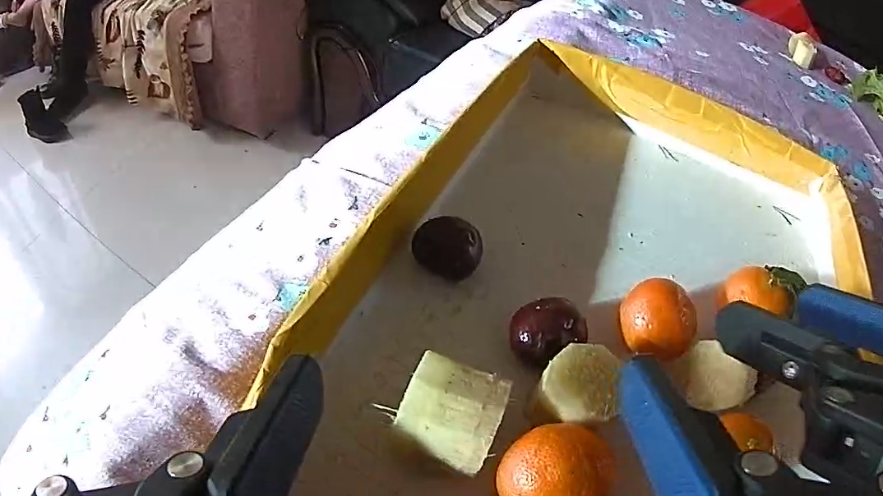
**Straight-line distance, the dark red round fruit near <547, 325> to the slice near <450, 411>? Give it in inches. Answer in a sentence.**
The distance separating the dark red round fruit near <547, 325> and the slice near <450, 411> is roughly 2in.

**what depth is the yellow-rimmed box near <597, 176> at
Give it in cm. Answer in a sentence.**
From where the picture was taken, the yellow-rimmed box near <597, 176> is about 28cm away.

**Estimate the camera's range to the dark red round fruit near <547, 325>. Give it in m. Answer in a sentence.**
The dark red round fruit near <547, 325> lies at roughly 0.18m from the camera.

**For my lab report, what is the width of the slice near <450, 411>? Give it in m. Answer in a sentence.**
To fit around the slice near <450, 411>, the fingers should spread 0.03m.

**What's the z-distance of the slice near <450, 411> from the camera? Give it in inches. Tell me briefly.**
The slice near <450, 411> is at a depth of 6in.

